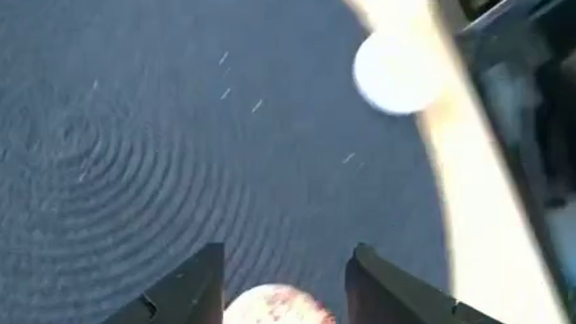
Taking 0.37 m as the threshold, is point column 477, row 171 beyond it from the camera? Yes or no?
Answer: No.
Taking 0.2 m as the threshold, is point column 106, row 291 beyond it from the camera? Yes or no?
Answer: No.
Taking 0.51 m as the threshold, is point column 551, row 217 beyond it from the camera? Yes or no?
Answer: No.
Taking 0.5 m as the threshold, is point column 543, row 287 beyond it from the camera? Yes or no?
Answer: No.
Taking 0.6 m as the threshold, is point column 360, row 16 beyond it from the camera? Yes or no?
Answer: No.
